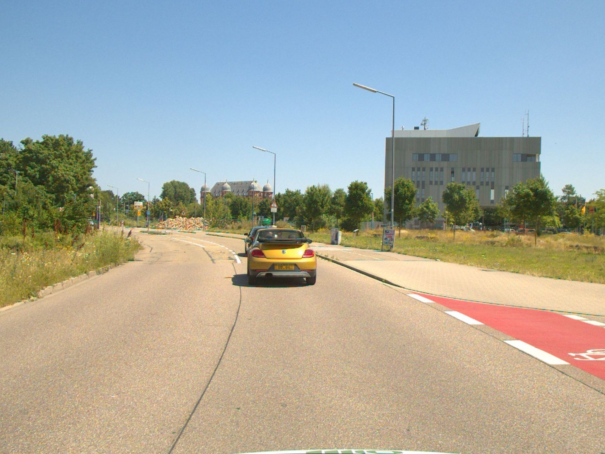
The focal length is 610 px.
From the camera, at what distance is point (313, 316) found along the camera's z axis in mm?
10875

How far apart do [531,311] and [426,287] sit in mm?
4369

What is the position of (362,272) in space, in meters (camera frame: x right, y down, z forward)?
(2.00, 1.45, 20.29)

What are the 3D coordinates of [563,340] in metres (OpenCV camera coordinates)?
(3.65, 1.51, 8.42)

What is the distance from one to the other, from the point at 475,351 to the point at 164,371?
3.83 metres

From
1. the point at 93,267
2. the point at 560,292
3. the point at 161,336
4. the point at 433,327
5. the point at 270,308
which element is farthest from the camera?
the point at 93,267

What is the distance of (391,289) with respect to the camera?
15301 millimetres

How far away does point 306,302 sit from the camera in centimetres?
1251

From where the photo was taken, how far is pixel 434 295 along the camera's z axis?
546 inches

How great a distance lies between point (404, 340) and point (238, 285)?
783 centimetres

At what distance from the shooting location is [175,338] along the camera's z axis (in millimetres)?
8707

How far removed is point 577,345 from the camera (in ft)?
26.3

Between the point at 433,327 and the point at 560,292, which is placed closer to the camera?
the point at 433,327

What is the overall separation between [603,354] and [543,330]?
71.8 inches

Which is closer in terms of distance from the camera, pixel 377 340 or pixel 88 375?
pixel 88 375

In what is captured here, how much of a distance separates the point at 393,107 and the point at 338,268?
47.3ft

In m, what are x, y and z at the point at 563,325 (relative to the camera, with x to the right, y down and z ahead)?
(4.14, 1.50, 9.56)

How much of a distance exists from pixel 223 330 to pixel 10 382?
3534 mm

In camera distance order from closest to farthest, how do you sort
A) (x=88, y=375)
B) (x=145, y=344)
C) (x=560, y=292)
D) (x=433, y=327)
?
1. (x=88, y=375)
2. (x=145, y=344)
3. (x=433, y=327)
4. (x=560, y=292)

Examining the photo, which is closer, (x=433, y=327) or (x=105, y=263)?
(x=433, y=327)

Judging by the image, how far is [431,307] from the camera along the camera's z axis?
38.8 ft

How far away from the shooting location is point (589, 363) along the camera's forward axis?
22.9 feet

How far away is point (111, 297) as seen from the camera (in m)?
13.4
